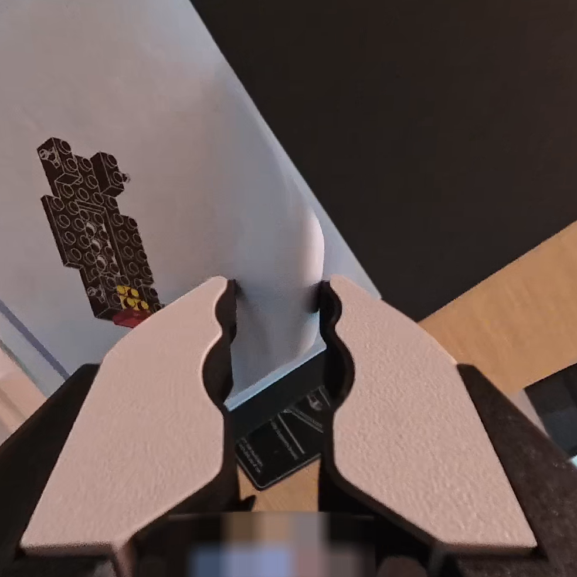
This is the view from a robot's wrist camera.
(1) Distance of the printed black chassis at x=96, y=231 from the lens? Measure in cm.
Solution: 13 cm
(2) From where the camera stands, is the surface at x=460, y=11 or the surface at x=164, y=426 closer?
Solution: the surface at x=164, y=426
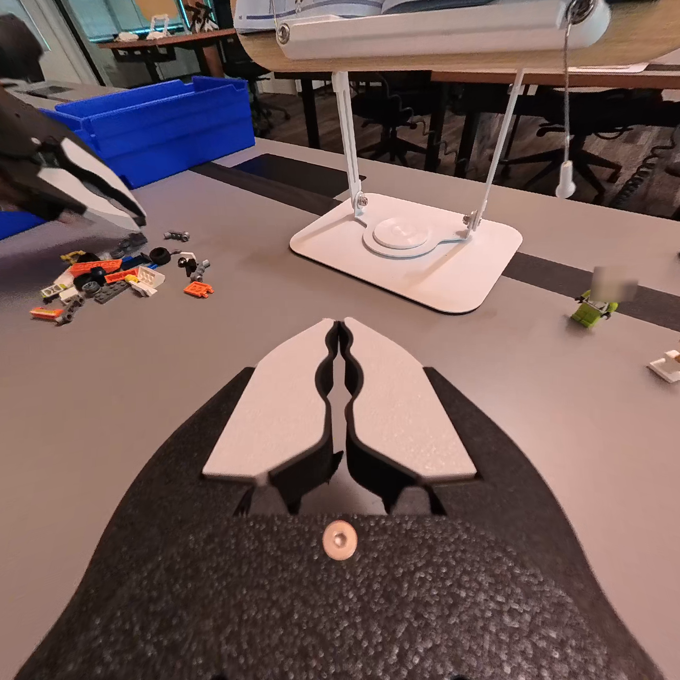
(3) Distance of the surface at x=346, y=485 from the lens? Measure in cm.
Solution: 17 cm
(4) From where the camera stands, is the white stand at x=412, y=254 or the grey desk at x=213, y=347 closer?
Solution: the grey desk
